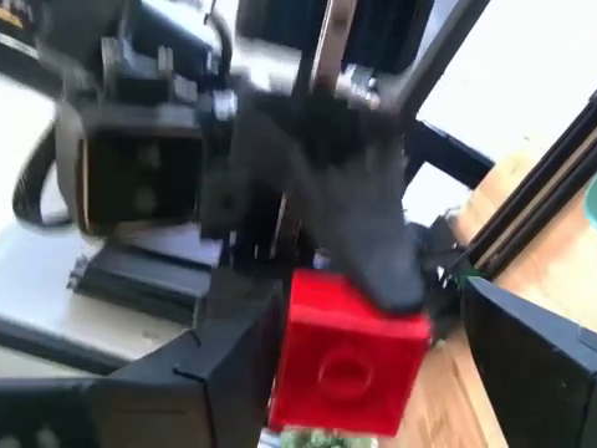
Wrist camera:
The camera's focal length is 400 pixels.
- I need to know if the point at <443, 372> is closer than 20 centimetres to the camera.
[A] Yes
[B] No
- [B] No
- Which has more distance from the camera: the point at <83, 268> or the point at <562, 428>?
[A] the point at <83, 268>
[B] the point at <562, 428>
- [A] the point at <83, 268>
- Which sits further from the lens, the point at <215, 412> or the point at <545, 153>?
[A] the point at <545, 153>
[B] the point at <215, 412>
- [A] the point at <545, 153>
